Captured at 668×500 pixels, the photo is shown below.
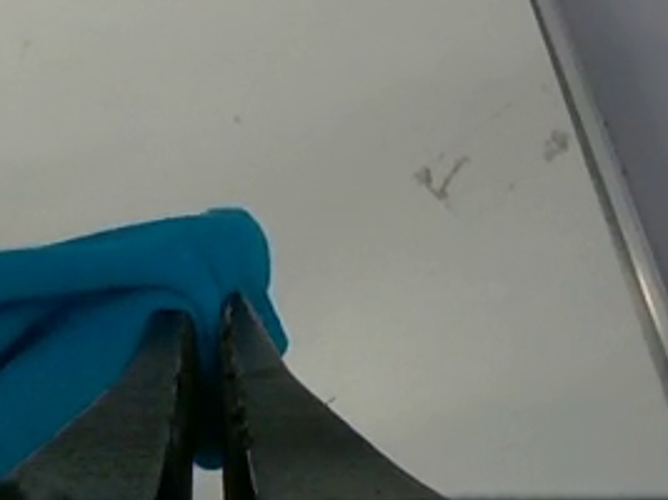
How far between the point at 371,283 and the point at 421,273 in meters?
0.031

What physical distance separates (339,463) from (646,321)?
0.565 metres

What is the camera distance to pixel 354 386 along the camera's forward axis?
0.579 metres

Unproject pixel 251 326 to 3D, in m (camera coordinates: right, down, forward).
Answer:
(-0.011, 0.010, 0.131)

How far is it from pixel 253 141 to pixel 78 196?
0.370ft

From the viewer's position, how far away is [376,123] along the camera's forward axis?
623 millimetres

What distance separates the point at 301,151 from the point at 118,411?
51.8cm

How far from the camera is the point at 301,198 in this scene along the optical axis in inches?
23.72

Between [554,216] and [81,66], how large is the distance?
309mm

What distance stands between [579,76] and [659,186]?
3.44 inches

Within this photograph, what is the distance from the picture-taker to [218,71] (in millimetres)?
616

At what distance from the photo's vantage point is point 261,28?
62.8 cm

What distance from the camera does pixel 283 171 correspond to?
605 millimetres

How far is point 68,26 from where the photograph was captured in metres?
0.609

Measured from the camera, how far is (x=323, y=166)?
0.610 meters

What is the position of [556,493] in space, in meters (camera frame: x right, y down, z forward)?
(0.123, 0.136, 0.581)

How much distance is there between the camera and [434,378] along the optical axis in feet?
1.925

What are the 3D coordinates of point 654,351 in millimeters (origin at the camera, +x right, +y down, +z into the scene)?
(189, 59, 617)
